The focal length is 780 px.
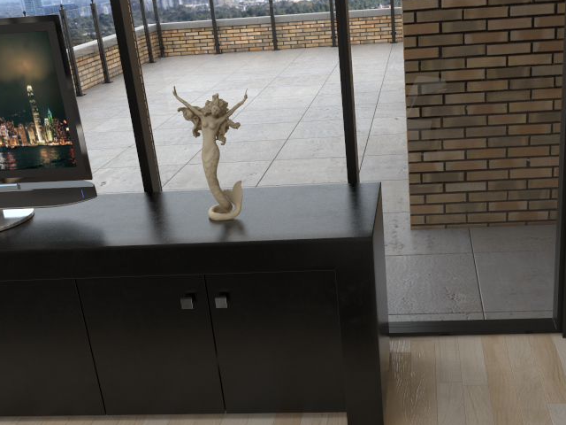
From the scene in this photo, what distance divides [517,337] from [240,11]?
1747 millimetres

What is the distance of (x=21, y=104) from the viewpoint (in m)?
2.85

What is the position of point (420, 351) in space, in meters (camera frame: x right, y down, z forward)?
(0.58, 0.58, 3.23)

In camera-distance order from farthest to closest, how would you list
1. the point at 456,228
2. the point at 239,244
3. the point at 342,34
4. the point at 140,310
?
the point at 456,228 > the point at 342,34 > the point at 140,310 > the point at 239,244

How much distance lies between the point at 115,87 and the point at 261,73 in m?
0.60

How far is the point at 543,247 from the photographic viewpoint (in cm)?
320

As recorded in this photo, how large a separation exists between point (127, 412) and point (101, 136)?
1152 mm

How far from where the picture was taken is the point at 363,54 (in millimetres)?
3077

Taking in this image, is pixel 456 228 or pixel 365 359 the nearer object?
pixel 365 359

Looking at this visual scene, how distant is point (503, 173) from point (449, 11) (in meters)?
0.67

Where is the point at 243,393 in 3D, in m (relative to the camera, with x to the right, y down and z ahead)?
(-0.15, 0.66, 2.83)

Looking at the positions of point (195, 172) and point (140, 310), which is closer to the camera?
point (140, 310)

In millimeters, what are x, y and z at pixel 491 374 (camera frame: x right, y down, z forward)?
(822, 635, 2989)

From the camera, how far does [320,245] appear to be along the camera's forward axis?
8.22 feet

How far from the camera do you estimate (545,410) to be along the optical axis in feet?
8.89

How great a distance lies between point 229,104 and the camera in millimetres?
3227

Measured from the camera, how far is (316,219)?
8.82 feet

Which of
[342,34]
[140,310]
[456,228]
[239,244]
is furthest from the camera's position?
[456,228]

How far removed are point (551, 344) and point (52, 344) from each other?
1.98 meters

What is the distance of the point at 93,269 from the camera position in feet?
8.74

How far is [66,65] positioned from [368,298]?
4.23 feet

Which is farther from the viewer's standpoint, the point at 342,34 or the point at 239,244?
the point at 342,34

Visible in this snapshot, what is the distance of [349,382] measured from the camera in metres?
2.65
